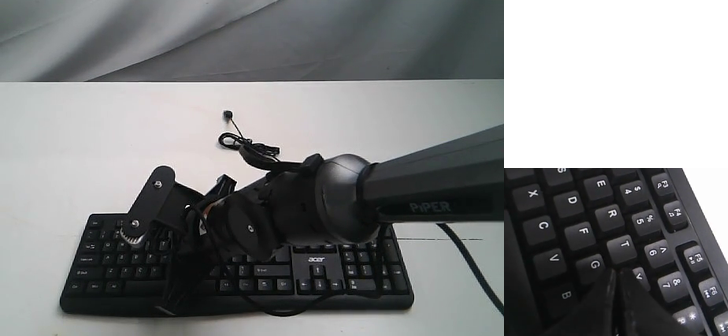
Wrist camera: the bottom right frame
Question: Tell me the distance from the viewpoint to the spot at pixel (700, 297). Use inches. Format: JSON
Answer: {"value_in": 5.7}

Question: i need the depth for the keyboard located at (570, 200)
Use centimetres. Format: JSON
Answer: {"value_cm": 14.2}

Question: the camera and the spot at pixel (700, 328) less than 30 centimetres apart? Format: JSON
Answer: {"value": true}

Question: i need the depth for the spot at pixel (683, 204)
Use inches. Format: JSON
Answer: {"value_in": 6.1}

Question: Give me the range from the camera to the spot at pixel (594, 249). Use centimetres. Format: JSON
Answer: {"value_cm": 14.1}

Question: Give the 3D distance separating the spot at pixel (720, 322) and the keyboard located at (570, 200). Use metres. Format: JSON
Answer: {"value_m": 0.101}

